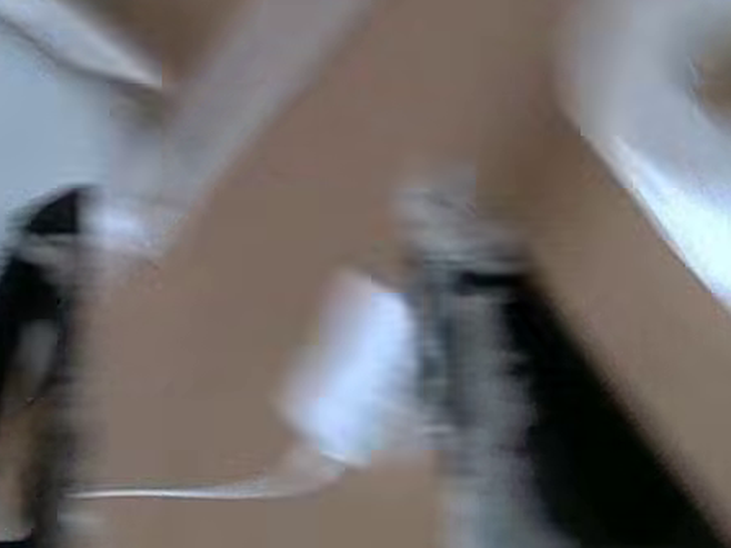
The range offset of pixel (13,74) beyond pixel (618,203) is 11.1 cm.
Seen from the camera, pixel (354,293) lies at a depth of 40.2 cm.
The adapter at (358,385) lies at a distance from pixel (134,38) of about 20.4 cm.
